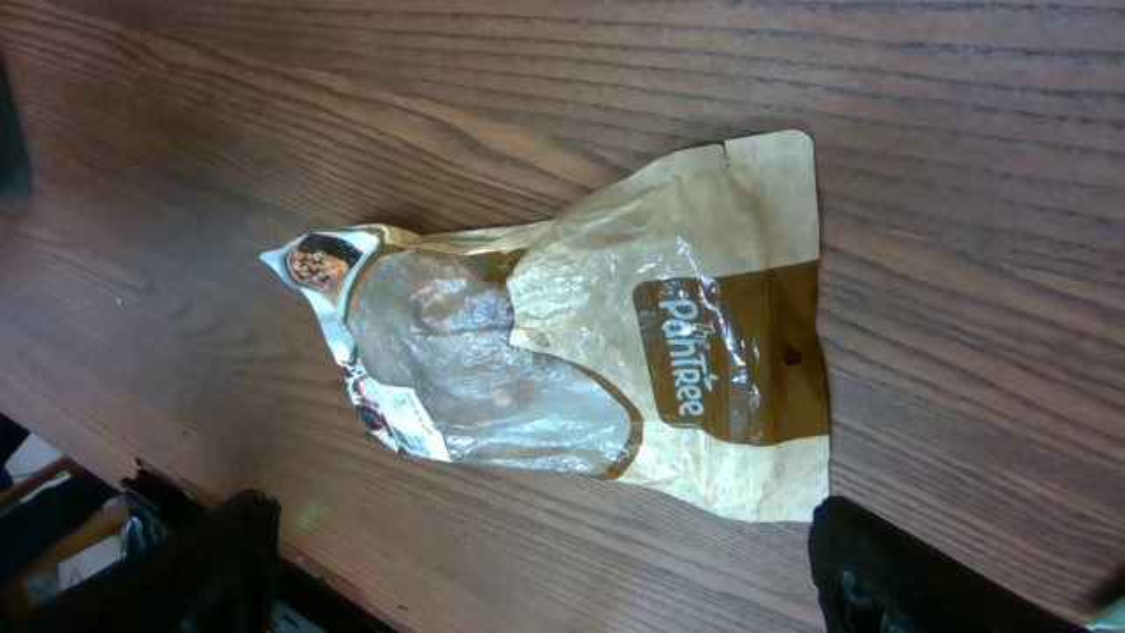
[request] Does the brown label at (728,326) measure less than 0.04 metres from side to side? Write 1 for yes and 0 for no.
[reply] 0
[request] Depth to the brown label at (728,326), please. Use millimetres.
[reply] 199
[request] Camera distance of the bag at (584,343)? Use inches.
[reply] 8.4
